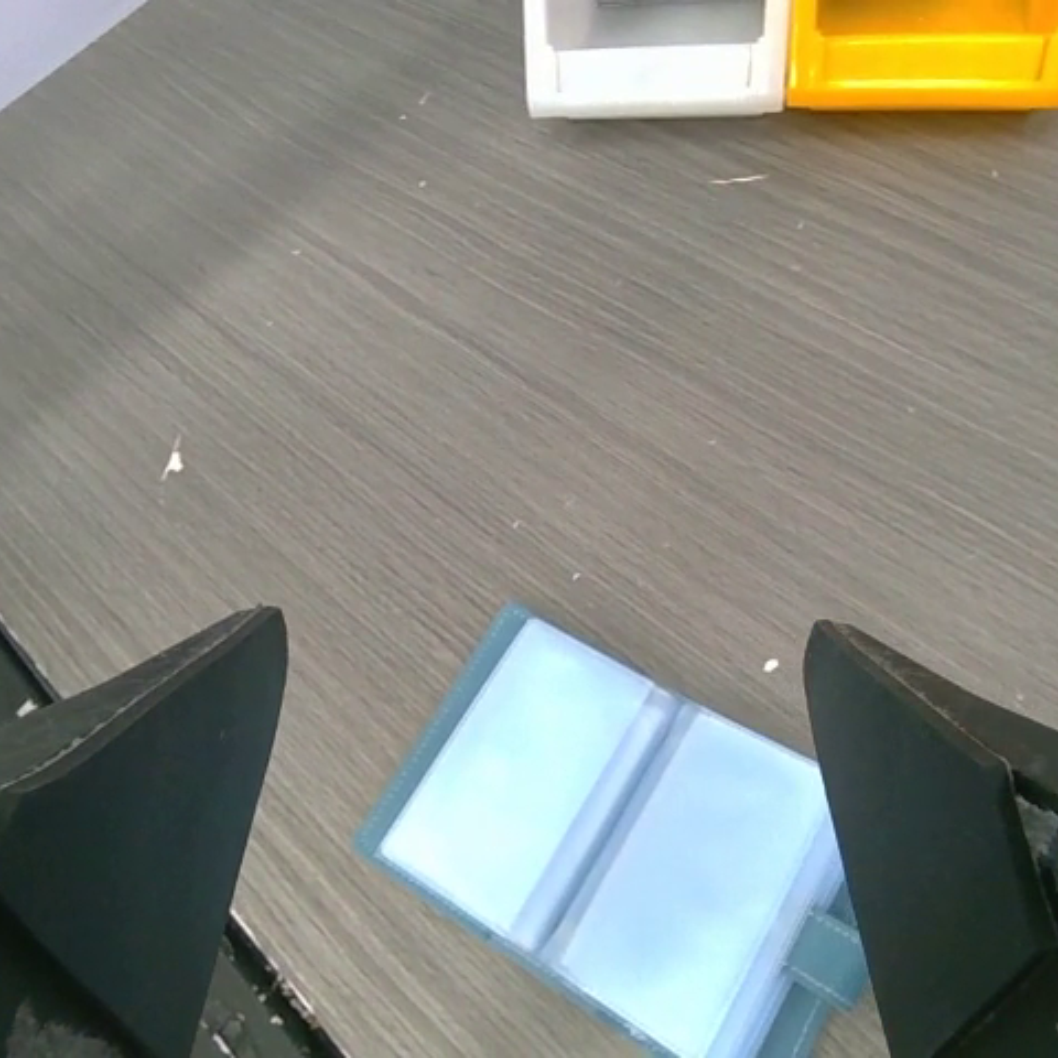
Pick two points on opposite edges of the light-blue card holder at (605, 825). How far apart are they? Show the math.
Physical size: about 9.7 cm
Opposite edges: (562, 987), (731, 724)
Size in the image = sqrt((731 - 562)^2 + (987 - 724)^2) = 313 px
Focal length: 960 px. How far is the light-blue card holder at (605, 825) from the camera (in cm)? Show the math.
Depth = focal length * physical size / size in the image = 960 * 9.7 / 313 = 29.8 cm
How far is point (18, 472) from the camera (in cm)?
44.6
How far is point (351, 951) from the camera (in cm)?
31.9
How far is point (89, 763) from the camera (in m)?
0.090
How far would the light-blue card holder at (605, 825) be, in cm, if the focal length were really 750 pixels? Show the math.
Depth = focal length * physical size / size in the image = 750 * 9.7 / 313 = 23.2 cm
